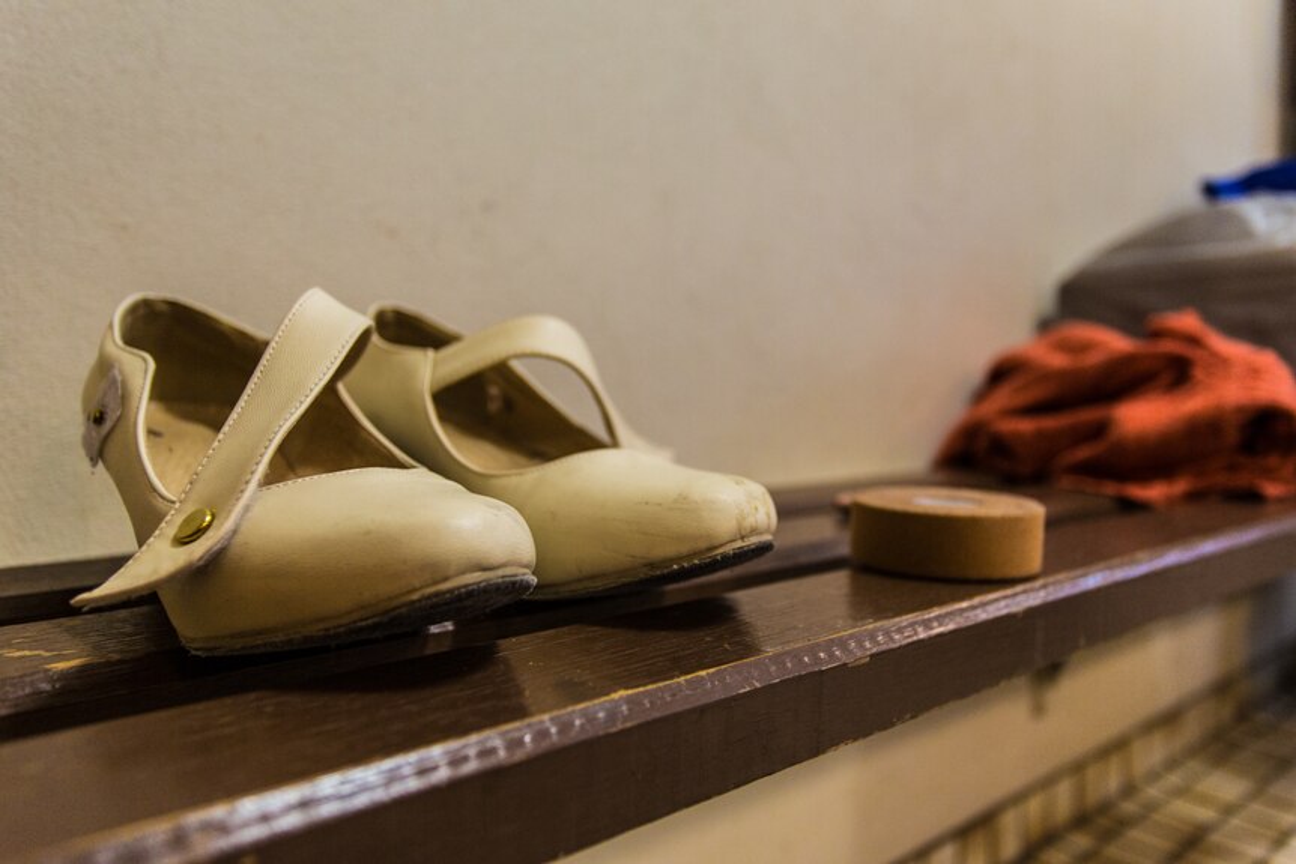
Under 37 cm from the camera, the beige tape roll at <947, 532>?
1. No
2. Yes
1
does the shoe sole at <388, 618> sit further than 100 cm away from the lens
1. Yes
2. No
2
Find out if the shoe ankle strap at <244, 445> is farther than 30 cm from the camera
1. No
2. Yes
2
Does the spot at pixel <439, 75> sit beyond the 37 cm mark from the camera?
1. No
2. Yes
2
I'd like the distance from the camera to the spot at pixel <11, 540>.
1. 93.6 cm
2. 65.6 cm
2
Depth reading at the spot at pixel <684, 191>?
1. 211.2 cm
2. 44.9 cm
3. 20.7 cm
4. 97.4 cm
4
